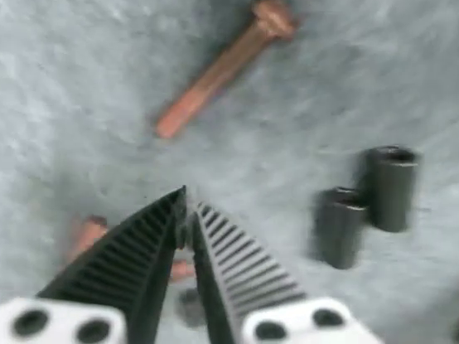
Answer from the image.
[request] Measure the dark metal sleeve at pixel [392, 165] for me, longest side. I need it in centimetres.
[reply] About 4.0 centimetres
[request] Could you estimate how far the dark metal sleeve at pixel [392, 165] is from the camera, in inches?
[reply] About 6.3 inches
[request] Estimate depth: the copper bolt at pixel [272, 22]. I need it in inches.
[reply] About 5.7 inches
